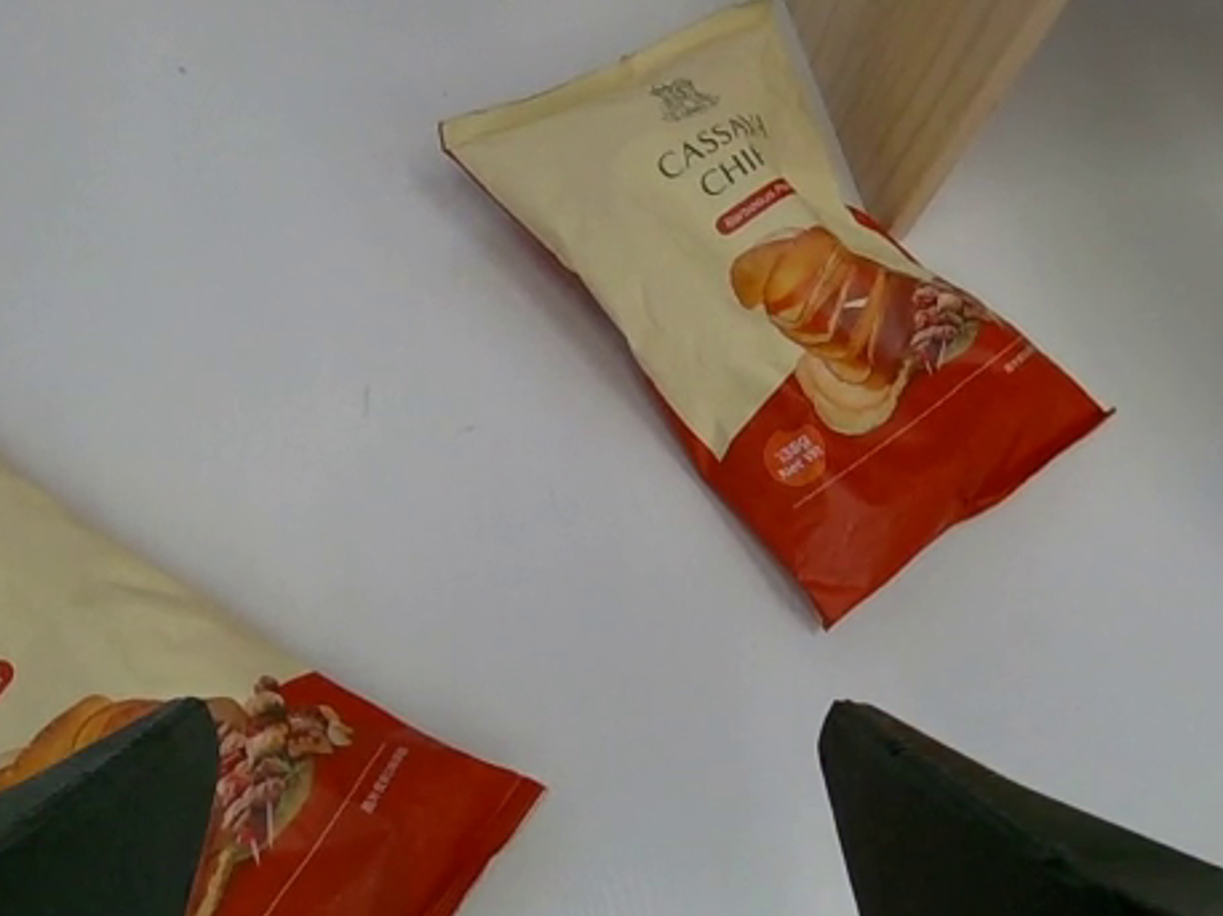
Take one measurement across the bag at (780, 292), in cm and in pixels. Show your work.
True size ≈ 26.4 cm
Edge pixels: (601, 72), (963, 517)
Size in the image = √((963 - 601)² + (517 - 72)²) = 574 px
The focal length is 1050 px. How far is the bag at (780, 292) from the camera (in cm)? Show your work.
Depth = focal length × true size / size in the image = 1050 × 26.4 / 574 = 48.3 cm
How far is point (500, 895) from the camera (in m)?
0.385
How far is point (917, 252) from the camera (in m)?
0.541
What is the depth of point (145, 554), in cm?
41.5
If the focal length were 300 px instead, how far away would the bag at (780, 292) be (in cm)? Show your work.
Depth = focal length × true size / size in the image = 300 × 26.4 / 574 = 13.8 cm
